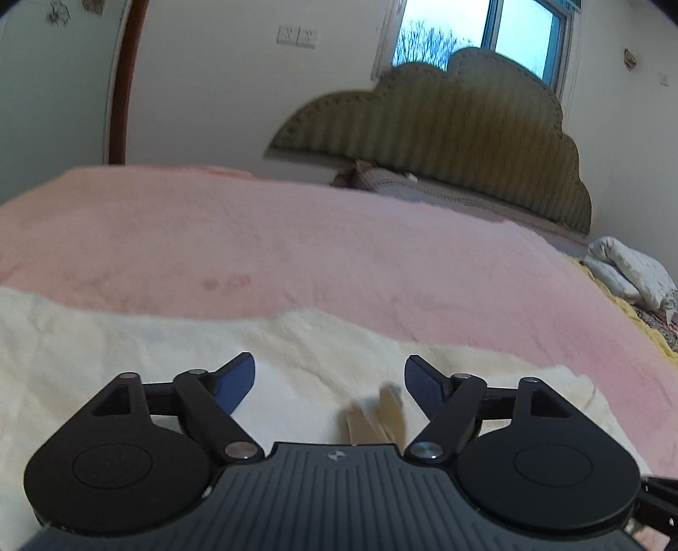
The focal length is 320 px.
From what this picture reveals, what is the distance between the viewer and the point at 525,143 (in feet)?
4.241

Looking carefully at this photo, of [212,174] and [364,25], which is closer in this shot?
[212,174]

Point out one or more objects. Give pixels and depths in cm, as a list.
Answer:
- padded olive headboard [445,140]: 127.5 cm

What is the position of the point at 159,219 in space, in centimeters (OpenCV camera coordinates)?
(-24.2, -9.0, 38.6)

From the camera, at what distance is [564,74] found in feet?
3.619

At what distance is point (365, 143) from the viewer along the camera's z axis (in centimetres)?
125.9

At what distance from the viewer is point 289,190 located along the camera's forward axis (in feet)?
1.892

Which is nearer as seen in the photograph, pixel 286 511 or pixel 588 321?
pixel 286 511

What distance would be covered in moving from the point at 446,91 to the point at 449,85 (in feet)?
0.119

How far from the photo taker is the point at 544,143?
129.5 centimetres

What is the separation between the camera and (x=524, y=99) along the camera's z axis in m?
1.169

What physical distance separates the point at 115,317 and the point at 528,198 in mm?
1836

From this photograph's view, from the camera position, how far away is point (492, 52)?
3.449 ft

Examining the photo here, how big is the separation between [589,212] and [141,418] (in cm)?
234.3

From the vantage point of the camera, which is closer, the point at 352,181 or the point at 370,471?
the point at 370,471

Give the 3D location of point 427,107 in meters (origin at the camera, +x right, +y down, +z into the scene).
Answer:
(0.415, -0.780, 1.194)

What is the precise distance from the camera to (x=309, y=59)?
1078 millimetres

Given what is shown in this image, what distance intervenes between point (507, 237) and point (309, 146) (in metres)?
0.904
